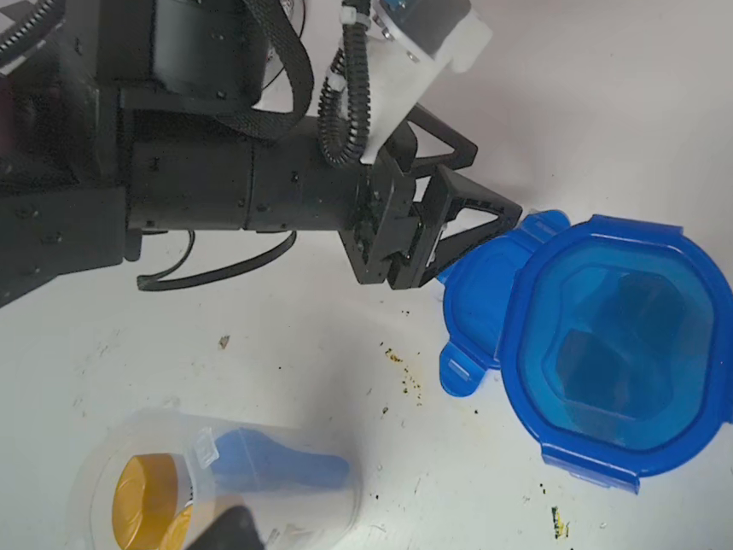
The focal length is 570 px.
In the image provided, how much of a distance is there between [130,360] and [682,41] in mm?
491

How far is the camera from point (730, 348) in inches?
7.01

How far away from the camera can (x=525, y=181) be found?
384 mm

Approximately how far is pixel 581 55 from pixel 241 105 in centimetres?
26.1

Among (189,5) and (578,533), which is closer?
(189,5)

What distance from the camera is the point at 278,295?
1.525 ft

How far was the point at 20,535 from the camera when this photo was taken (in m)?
0.533

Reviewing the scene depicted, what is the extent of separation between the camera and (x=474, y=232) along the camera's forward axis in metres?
0.335

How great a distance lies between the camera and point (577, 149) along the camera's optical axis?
0.370 meters

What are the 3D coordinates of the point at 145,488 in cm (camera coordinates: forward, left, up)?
(32.5, 10.6, -9.8)

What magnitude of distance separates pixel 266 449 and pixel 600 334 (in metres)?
0.199

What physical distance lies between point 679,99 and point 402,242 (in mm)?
212

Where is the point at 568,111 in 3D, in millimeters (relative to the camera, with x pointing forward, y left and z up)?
(382, -146, 109)

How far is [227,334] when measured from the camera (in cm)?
48.1

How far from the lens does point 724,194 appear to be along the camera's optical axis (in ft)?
1.030

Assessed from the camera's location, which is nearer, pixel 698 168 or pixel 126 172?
pixel 126 172

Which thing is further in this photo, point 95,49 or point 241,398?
point 241,398

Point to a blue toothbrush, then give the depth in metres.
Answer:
[280,465], 0.334 metres
